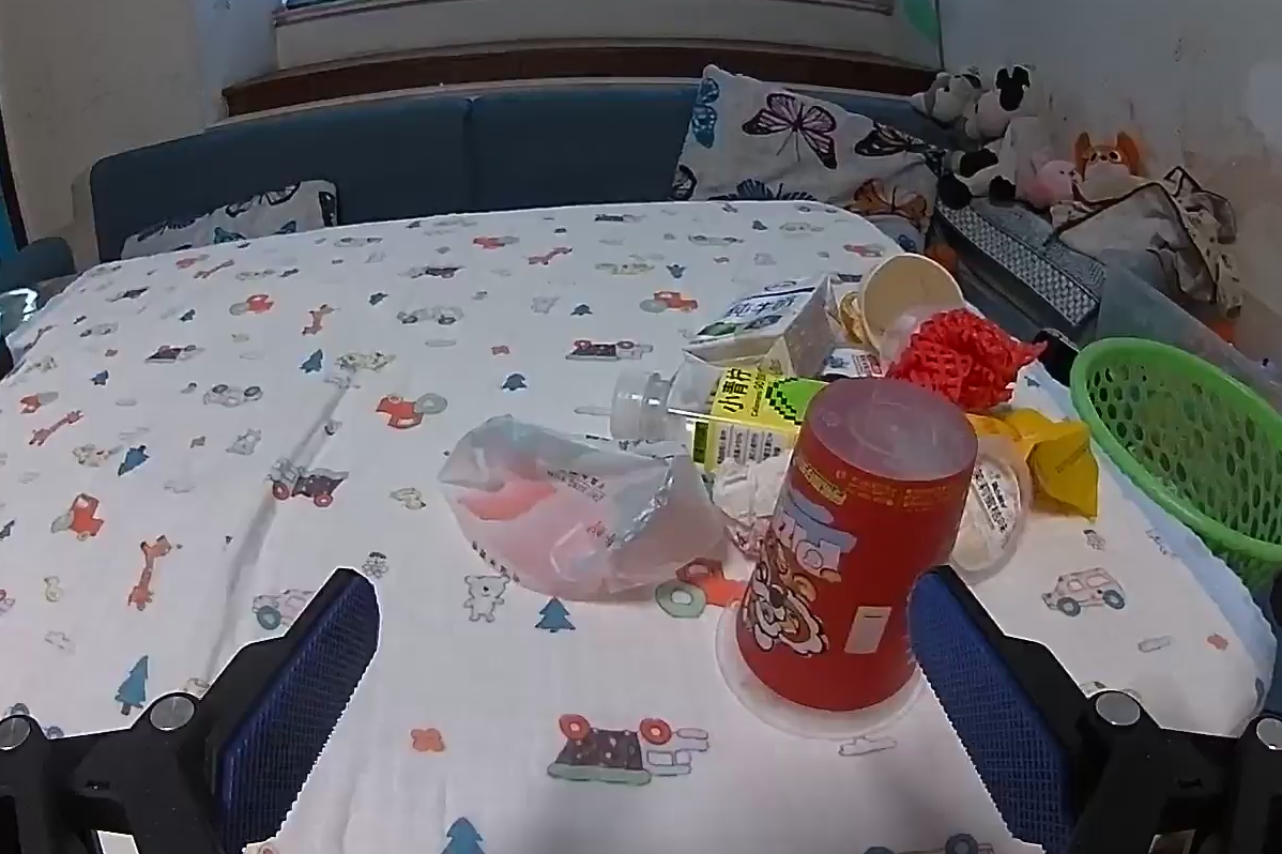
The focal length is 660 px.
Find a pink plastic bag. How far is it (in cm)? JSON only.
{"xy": [571, 518], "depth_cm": 27.7}
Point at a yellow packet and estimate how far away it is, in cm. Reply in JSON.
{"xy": [1053, 445], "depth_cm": 28.3}
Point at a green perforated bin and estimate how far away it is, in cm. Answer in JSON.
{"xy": [1202, 445], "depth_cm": 45.6}
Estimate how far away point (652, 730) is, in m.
0.222
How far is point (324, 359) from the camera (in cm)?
44.6
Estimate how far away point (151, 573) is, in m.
0.263
